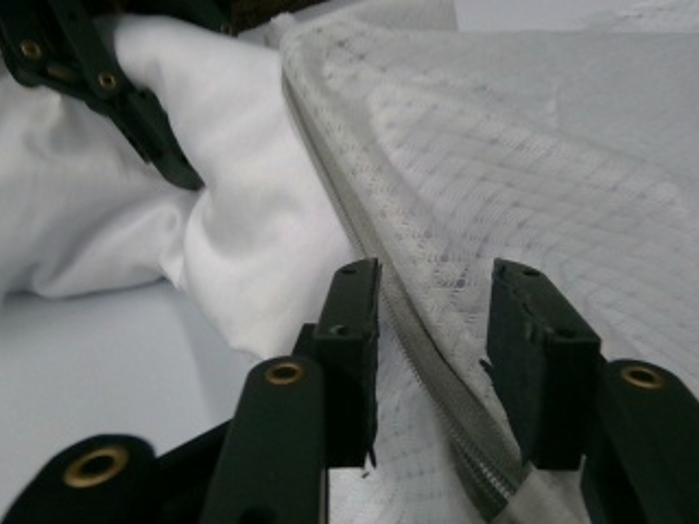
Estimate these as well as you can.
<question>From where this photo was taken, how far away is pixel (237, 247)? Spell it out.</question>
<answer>Seventeen centimetres.</answer>
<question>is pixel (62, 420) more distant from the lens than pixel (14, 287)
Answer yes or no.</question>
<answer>No.</answer>
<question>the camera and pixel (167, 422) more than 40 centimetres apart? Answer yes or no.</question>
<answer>No.</answer>
